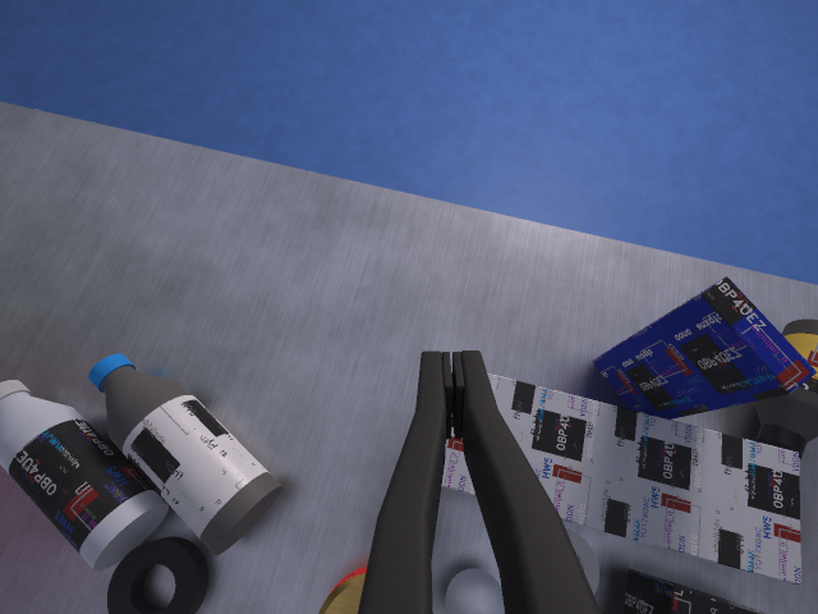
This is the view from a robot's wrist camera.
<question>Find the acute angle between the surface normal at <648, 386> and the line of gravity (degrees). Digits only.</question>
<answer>90</answer>
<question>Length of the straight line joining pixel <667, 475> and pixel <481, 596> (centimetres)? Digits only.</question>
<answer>15.2</answer>
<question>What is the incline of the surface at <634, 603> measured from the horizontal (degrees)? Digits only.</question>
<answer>90</answer>
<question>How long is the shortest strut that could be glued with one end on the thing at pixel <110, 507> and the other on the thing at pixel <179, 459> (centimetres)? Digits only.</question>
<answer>0.5</answer>
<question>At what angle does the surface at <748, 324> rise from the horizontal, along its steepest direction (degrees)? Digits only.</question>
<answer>0</answer>
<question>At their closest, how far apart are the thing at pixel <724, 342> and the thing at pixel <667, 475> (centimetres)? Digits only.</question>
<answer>0.6</answer>
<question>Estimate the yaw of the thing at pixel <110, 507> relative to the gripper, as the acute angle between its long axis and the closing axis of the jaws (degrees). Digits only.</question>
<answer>40</answer>
